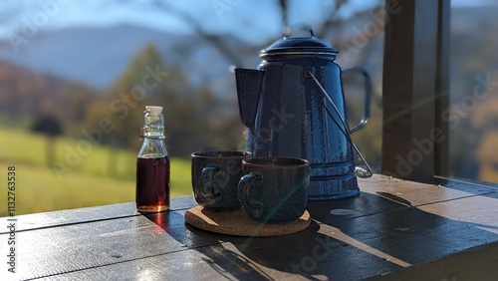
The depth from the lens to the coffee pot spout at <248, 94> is 40.8in.
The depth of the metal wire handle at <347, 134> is 40.4in.
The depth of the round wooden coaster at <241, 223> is 33.8in.
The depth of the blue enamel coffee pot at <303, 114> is 39.6in.
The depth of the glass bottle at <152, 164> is 37.6in.
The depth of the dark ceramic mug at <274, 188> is 32.9in.
